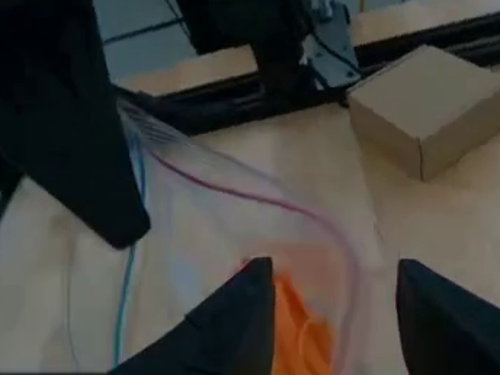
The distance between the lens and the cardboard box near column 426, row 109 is 0.417 m.
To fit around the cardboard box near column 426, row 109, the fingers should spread 0.121 m.
